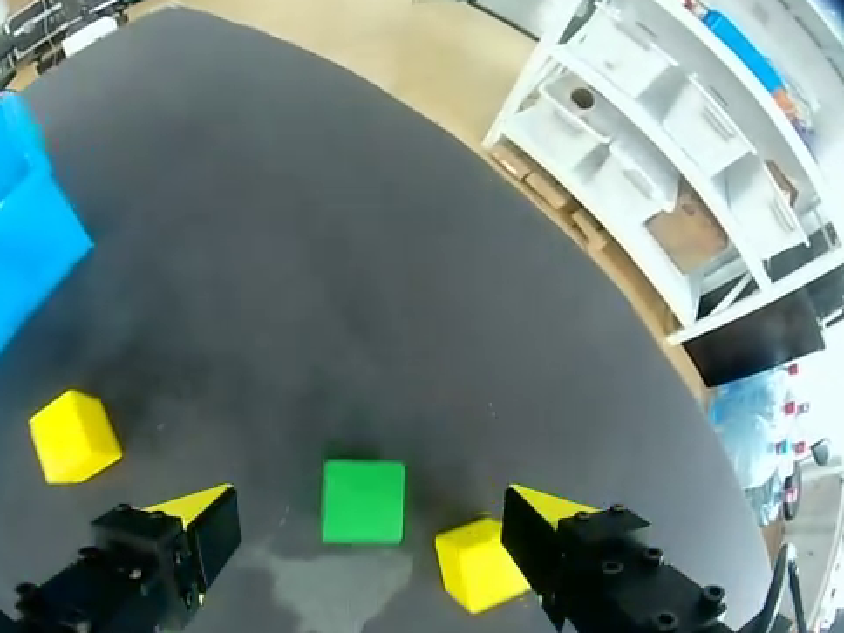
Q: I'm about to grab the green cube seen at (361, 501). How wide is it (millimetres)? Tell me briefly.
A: Looks like 30 mm.
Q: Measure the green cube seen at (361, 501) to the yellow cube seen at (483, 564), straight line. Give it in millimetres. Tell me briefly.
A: They're about 54 mm apart.
